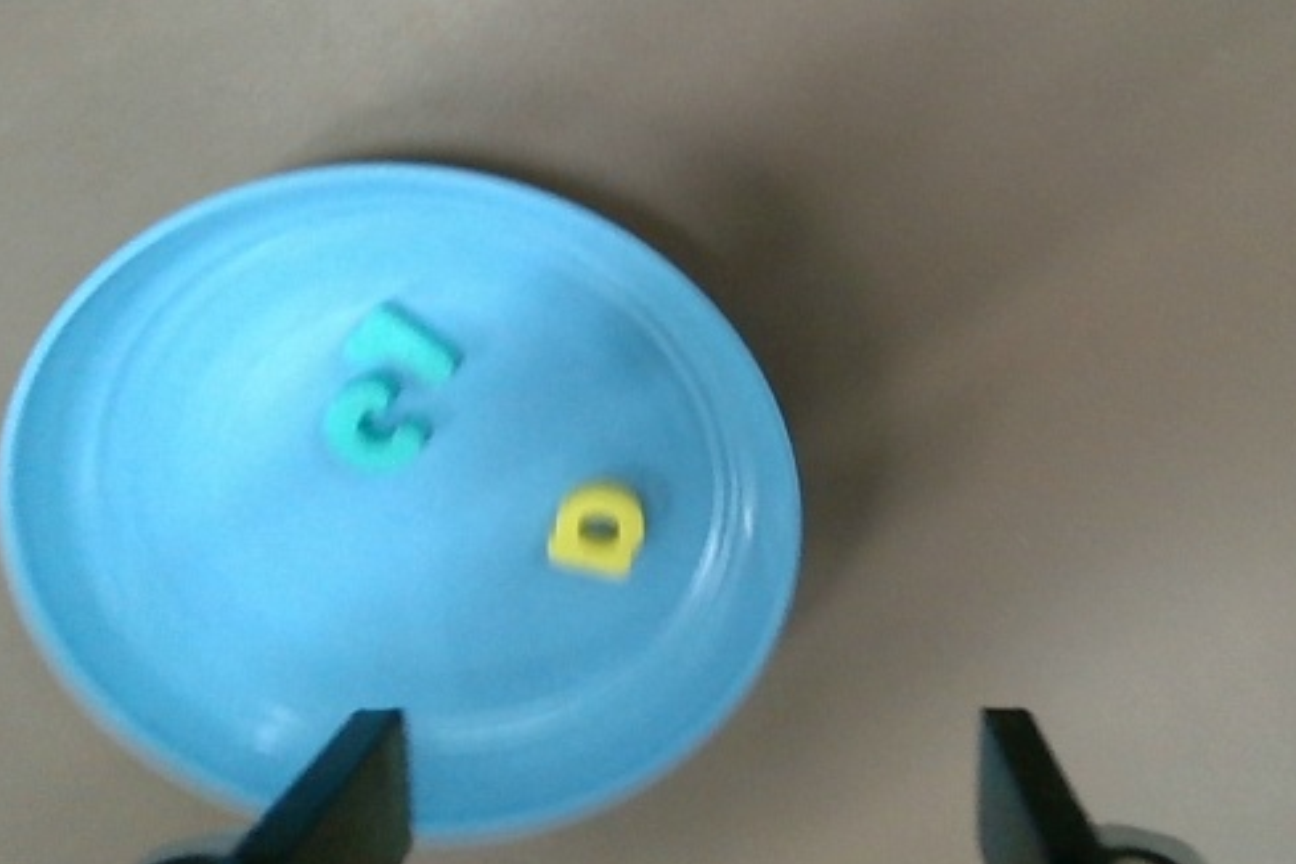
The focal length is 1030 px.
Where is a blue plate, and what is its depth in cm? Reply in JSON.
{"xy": [141, 679], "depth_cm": 27.7}
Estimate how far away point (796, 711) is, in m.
0.328
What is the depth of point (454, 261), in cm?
25.6
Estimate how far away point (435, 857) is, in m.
0.330
